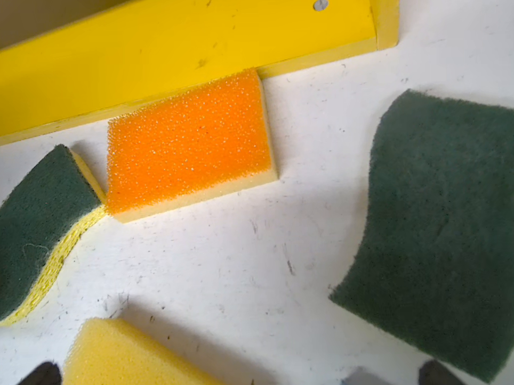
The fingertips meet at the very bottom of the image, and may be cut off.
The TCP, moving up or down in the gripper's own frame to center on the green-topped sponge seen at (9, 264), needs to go 79 millimeters down.
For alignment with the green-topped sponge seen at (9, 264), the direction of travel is left.
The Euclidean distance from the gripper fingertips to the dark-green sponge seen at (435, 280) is 103 millimeters.
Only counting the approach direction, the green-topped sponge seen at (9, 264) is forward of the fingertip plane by 138 millimeters.
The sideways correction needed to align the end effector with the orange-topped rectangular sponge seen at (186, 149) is 36 millimeters to the left.
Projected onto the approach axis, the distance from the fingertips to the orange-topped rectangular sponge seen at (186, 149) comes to 151 millimeters.
